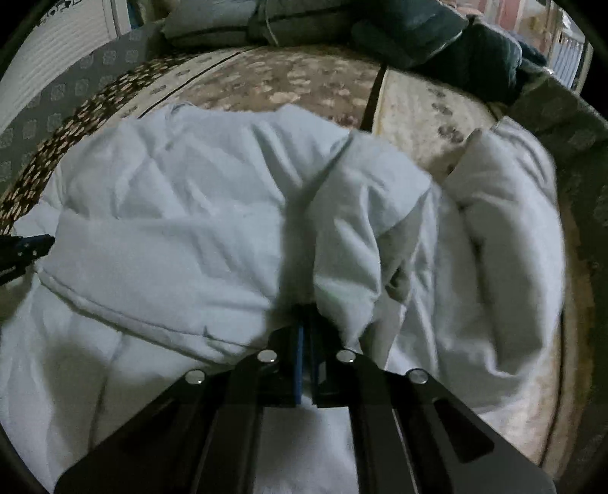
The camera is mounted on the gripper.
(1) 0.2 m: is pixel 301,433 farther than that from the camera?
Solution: No.
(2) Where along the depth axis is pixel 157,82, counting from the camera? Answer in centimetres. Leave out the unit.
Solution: 42.5
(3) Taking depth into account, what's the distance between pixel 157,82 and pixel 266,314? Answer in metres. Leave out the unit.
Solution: 0.703
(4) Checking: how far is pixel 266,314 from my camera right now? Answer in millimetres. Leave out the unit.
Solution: 116
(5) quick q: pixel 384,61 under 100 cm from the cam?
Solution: Yes.
